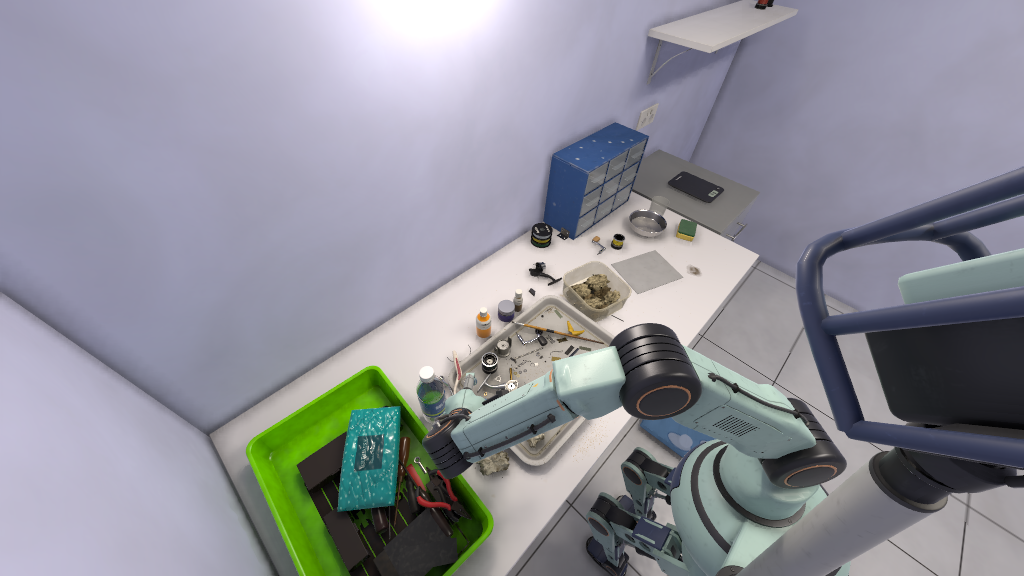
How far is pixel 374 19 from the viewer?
693mm

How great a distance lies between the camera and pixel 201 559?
552mm

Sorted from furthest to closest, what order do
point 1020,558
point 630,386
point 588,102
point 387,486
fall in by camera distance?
point 1020,558
point 588,102
point 387,486
point 630,386

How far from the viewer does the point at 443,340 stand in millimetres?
1145

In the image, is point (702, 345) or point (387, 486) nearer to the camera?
point (387, 486)

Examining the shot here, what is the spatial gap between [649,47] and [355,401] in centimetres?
158.5

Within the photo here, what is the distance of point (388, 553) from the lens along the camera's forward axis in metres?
0.76

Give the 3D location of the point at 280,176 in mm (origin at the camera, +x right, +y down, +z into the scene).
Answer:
(-444, -214, 724)

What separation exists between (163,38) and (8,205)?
299mm

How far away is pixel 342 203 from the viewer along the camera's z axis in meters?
0.85

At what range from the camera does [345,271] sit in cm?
96.3

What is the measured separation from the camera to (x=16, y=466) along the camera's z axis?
368mm

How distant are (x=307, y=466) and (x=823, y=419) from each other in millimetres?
2218

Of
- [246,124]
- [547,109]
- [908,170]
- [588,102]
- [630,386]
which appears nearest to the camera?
[630,386]

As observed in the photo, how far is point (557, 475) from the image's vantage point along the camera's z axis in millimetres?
903

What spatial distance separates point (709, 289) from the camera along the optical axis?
1343 millimetres

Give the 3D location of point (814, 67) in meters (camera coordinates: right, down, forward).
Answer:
(1.528, -1.114, 1.908)

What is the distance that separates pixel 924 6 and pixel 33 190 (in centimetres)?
279.8

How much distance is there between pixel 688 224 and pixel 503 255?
2.544 ft

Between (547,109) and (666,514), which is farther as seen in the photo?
(666,514)

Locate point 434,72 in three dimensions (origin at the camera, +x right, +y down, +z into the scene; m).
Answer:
(-0.172, -0.479, 0.839)

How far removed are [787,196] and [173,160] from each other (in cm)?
279.3

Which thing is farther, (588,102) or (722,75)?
(722,75)
